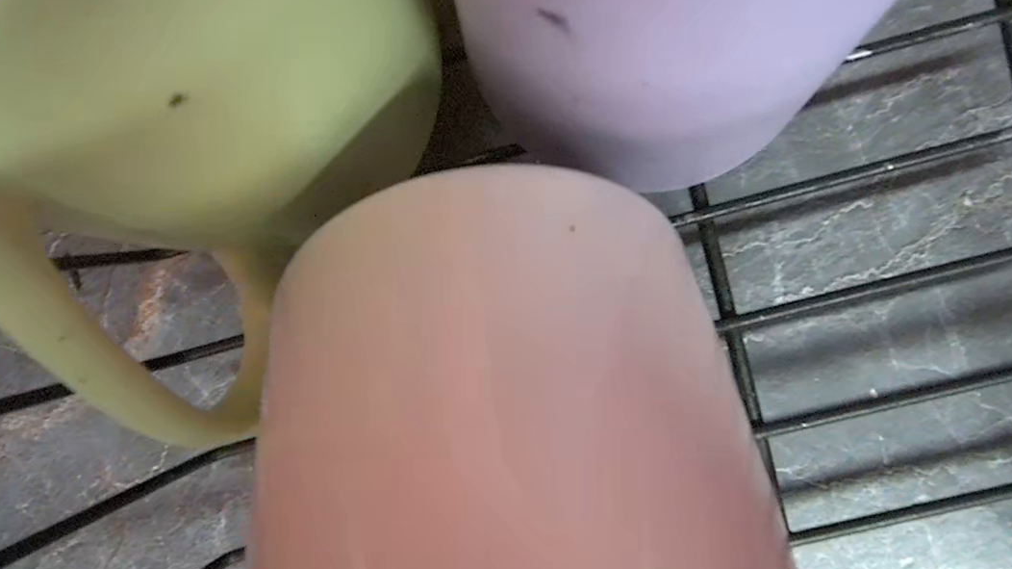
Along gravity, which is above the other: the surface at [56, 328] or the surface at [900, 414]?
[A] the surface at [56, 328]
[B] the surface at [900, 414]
A
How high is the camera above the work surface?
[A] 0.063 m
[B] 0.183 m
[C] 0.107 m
B
